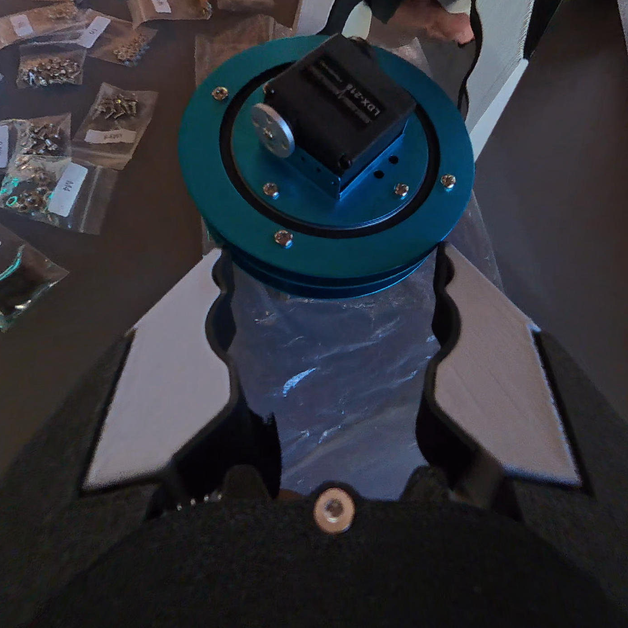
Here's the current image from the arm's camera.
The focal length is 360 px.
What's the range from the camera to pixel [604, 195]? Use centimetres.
22.8
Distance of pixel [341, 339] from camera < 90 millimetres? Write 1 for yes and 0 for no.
0
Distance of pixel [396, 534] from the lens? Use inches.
2.0
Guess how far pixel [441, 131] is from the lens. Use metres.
0.143
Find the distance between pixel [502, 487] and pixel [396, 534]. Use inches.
0.9
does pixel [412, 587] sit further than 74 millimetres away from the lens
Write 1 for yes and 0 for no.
0
